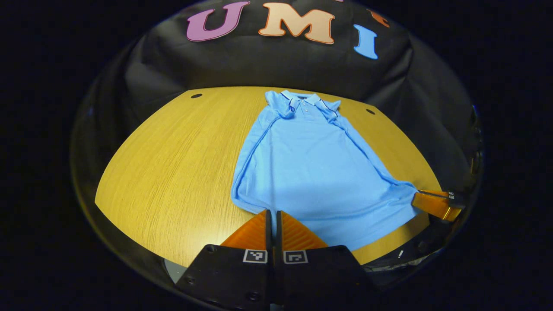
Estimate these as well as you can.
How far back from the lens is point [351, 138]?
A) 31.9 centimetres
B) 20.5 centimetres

A)

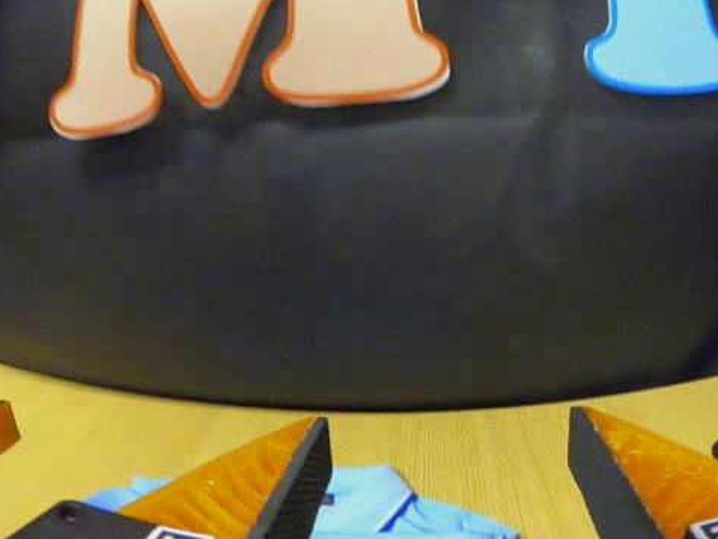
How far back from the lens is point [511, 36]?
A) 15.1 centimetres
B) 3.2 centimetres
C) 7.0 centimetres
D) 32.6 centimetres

D)

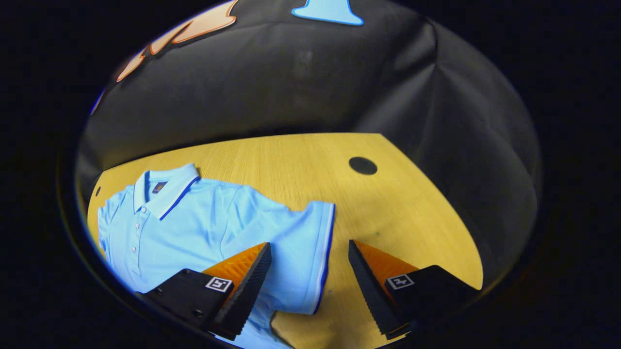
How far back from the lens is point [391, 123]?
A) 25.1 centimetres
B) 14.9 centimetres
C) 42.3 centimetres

C)

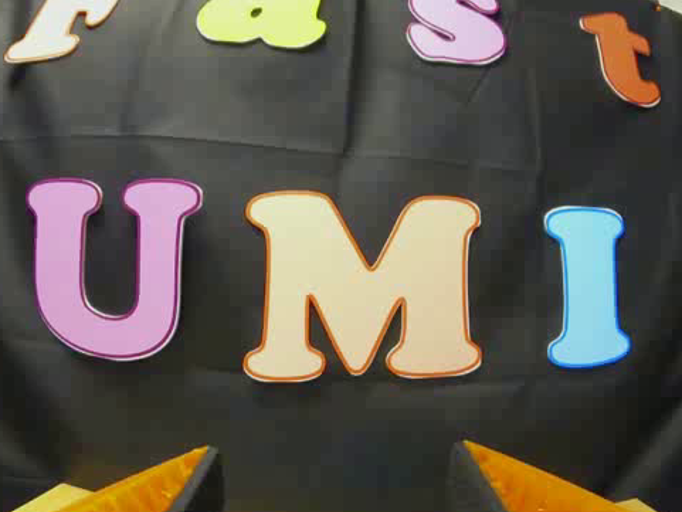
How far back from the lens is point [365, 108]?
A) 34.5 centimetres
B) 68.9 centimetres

B)

